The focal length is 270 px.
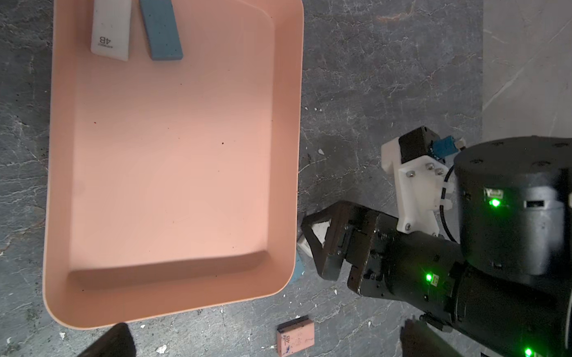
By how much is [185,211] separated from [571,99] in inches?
24.74

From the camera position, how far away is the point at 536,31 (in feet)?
1.696

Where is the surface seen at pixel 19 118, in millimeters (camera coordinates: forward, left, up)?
(179, 184, 39)

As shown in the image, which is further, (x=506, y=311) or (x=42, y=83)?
(x=42, y=83)

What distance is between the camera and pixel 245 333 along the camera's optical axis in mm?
268

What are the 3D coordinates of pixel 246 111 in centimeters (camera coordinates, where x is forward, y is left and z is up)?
(26.7, 3.9, 6.1)

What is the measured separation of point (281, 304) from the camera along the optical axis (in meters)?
0.291

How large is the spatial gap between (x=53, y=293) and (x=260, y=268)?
159mm

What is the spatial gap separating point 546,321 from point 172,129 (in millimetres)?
267

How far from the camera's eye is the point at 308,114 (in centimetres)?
31.2

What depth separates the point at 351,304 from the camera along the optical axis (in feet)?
1.143

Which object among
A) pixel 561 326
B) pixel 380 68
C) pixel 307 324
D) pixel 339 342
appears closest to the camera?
pixel 561 326

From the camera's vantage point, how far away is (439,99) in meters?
0.459

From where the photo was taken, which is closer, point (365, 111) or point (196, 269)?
point (196, 269)

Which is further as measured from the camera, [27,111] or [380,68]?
[380,68]

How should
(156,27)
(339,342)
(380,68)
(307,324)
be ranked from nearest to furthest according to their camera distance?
(156,27), (307,324), (339,342), (380,68)

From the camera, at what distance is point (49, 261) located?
16.9 centimetres

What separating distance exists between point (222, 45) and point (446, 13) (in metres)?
0.410

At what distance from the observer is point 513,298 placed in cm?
16.1

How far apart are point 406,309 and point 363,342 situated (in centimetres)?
9.1

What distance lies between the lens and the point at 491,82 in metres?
0.557

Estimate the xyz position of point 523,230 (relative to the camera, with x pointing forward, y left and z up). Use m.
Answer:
(0.142, -0.116, -0.024)

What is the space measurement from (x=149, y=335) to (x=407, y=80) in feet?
1.418
